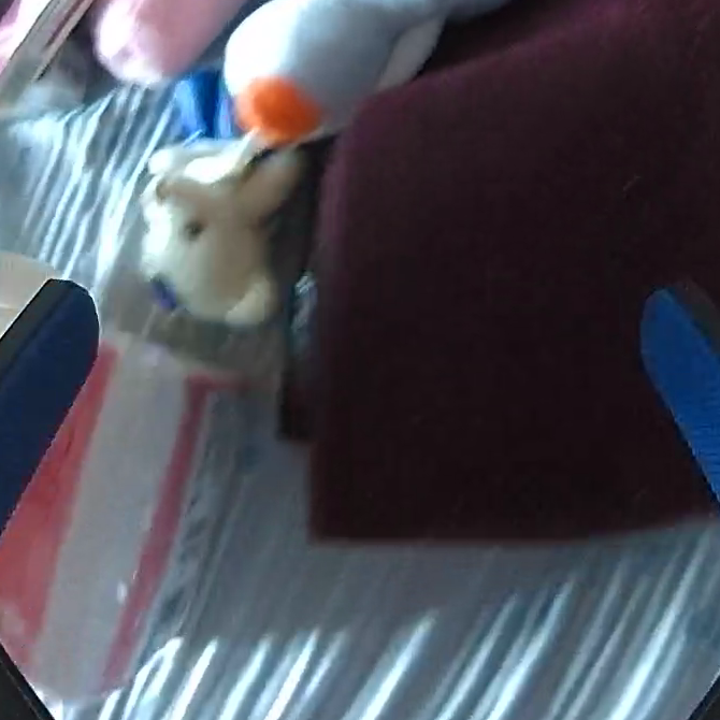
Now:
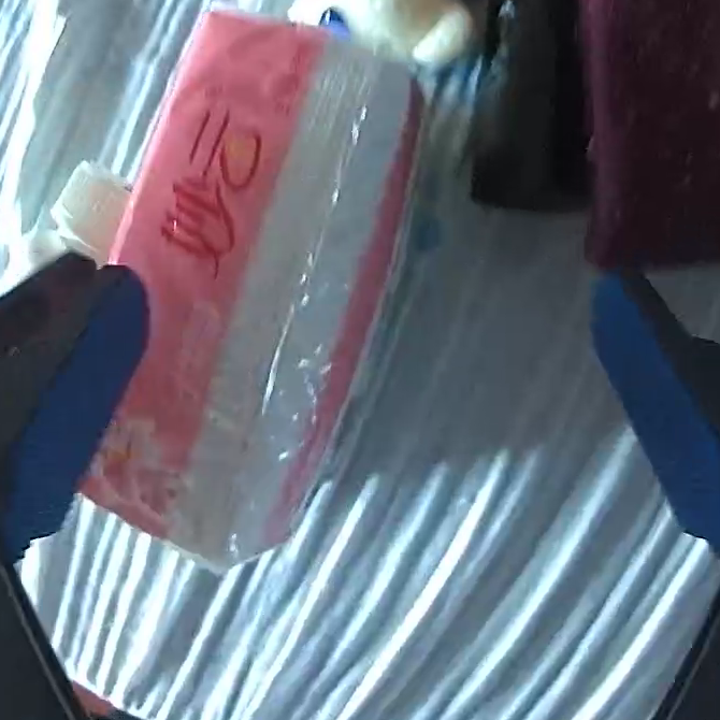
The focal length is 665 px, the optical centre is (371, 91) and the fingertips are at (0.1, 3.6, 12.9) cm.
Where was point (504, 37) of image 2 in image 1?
[300, 308]
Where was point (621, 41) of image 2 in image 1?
[334, 370]
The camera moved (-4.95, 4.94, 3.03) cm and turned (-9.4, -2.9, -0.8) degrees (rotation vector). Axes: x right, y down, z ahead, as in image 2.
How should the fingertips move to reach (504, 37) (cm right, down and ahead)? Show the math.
Match in image 1: (300, 308)
Lens distortion: small
Without the rotation = (300, 308) rotated by (9.4, 2.9, 0.8) degrees = (334, 191)
Disparity in x = 334 - 504 = -170 px
Pixels from centre = 334 - 371 = -37 px
Depth = (focal length · move right - pixels from centre · move ahead) / disparity = (665 · (-4.95) - (-37) · 3.03) / (-170) = (-3291.75 - (-112.11)) / (-170) = -3179.64 / (-170) = 18.7 cm
Right of the camera = (x - centre x) · depth / focal length = (504 - 371) · 18.7 / 665 = 3.7 cm
Down from the camera = (y - centre y) · depth / focal length = (37 - 91) · 18.7 / 665 = -1.5 cm
From the fingertips = (right, down, depth) - fingertips = (3.7, -1.5, 18.7) - (0.1, 3.6, 12.9) = (3.6, -5.1, 5.8) cm
If I closed now, would that point be between the fingertips? no
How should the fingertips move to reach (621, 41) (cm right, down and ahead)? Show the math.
Match in image 1: (334, 370)
Lens distortion: large, but it mostly cancels out here
Without the rotation = (334, 370) rotated by (9.4, 2.9, 0.8) degrees = (366, 248)
Disparity in x = 366 - 621 = -255 px
Pixels from centre = 366 - 371 = -5 px
Depth = (focal length · move right - pixels from centre · move ahead) / disparity = (665 · (-4.95) - (-5) · 3.03) / (-255) = (-3291.75 - (-15.15)) / (-255) = -3276.6 / (-255) = 12.8 cm
Right of the camera ≈ 5.1 cm
Down from the camera ≈ -1.0 cm
From the fingertips = (right, down, depth) - fingertips = (5.1, -1.0, 12.8) - (0.1, 3.6, 12.9) = (5.0, -4.6, -0.1) cm
If I closed now, would that point be between the fingertips? no
